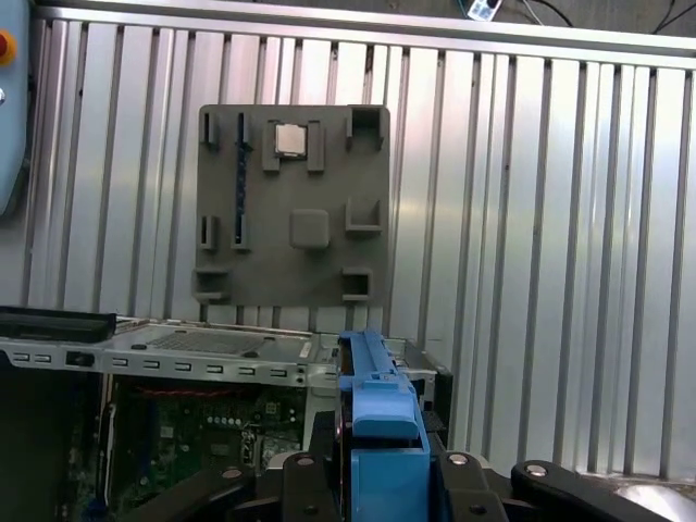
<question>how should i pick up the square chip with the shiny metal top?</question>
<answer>gently, by its edges</answer>
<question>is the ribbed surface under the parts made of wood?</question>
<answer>no, it's metal</answer>
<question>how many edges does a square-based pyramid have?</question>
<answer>it has eight edges, four around the base and four rising to the top.</answer>
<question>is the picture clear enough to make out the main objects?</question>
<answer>yes, it's reasonably sharp, though the inside of the computer case is quite dark.</answer>
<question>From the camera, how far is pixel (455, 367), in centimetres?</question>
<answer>About 47.2 centimeters</answer>
